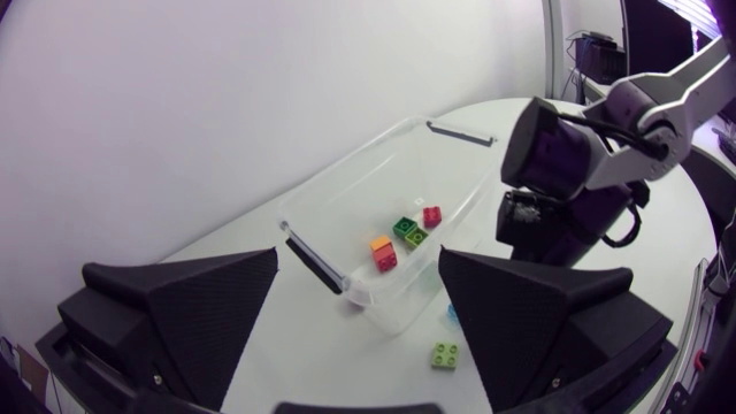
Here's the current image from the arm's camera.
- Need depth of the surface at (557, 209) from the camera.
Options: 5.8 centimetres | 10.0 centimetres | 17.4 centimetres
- 17.4 centimetres
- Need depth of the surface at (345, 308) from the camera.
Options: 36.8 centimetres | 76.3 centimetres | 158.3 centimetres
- 36.8 centimetres
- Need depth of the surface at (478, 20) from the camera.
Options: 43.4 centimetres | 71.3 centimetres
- 71.3 centimetres
